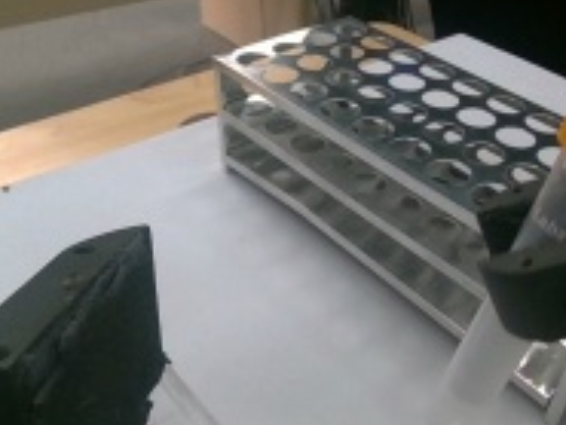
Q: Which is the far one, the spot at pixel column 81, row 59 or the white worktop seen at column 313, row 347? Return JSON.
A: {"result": "spot at pixel column 81, row 59"}
